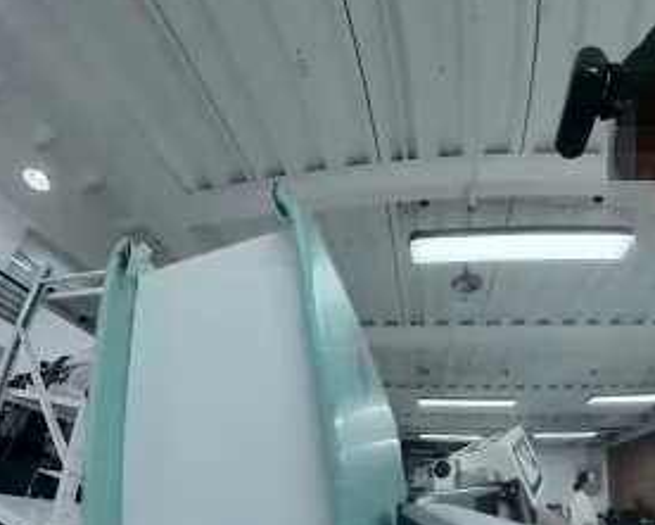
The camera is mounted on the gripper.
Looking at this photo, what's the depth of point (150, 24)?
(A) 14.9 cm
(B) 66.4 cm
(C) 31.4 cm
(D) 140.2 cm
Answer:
(D)
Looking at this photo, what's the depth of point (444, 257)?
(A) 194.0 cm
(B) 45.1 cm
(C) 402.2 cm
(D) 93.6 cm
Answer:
(A)
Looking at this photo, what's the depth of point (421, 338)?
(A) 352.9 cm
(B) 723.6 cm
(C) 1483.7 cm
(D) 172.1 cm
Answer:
(A)
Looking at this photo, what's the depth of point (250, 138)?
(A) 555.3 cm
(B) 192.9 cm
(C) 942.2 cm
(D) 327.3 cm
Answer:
(B)
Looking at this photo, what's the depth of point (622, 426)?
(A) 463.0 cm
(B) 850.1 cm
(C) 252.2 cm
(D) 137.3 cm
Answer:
(A)
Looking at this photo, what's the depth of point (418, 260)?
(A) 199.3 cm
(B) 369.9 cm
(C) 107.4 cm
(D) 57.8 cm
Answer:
(A)
